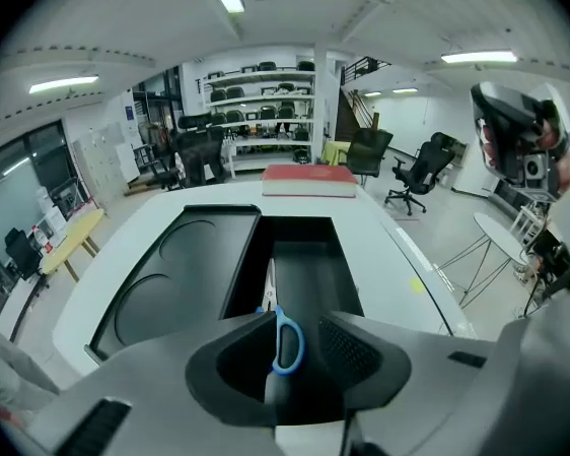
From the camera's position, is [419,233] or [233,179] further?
[233,179]

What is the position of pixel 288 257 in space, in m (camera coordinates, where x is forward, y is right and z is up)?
(0.269, 0.006, -0.052)

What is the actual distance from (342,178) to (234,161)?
11.410 feet

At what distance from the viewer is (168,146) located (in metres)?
5.122

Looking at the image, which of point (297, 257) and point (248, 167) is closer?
point (297, 257)

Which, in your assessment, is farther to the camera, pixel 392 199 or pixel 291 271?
pixel 392 199

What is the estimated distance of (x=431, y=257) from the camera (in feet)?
4.090

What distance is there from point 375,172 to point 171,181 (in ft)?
10.149

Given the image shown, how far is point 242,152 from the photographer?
3.823 m

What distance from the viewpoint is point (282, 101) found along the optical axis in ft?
8.429

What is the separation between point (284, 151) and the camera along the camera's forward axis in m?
3.715

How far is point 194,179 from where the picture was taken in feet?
5.112

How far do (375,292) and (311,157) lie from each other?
10.747 feet

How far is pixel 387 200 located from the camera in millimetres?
2072

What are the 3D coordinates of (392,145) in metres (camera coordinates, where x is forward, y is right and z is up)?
(4.884, 4.157, 3.332)

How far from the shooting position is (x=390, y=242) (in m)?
0.278

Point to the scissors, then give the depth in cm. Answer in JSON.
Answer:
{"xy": [288, 342], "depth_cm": 15.7}

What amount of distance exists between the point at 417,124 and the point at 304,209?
6423mm
